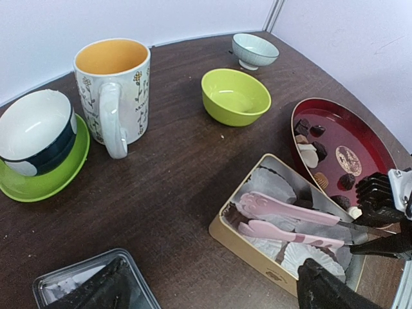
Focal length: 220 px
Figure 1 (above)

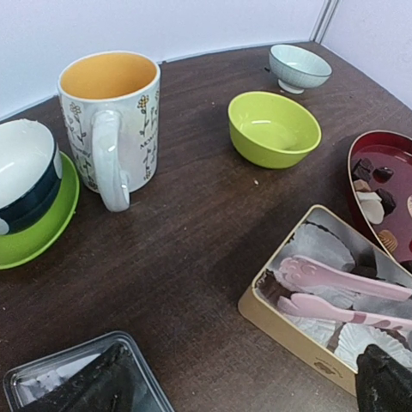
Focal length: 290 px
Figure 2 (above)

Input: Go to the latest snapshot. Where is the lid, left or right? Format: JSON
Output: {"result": "left"}
